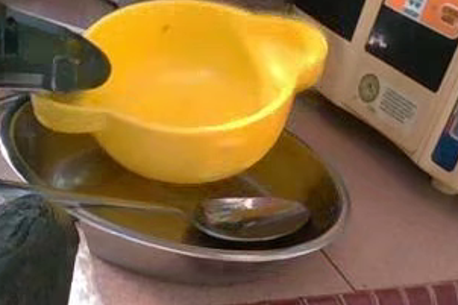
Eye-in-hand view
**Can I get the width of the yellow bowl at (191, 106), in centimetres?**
11.0 cm

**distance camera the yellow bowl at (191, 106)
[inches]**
12.9 in

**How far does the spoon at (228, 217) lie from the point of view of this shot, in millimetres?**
259 mm

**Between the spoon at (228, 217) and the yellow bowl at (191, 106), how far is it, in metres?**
0.092 m

